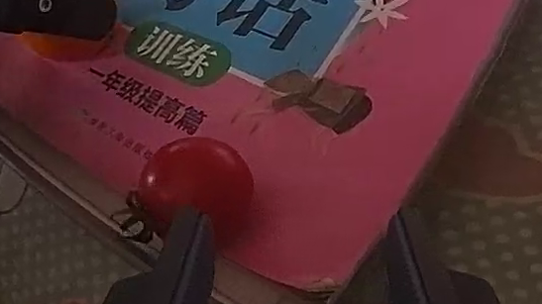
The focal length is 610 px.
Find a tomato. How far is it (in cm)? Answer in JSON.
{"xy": [199, 173], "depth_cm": 15.9}
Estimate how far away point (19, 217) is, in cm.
20.5
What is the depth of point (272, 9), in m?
0.223
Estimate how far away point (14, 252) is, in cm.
19.8
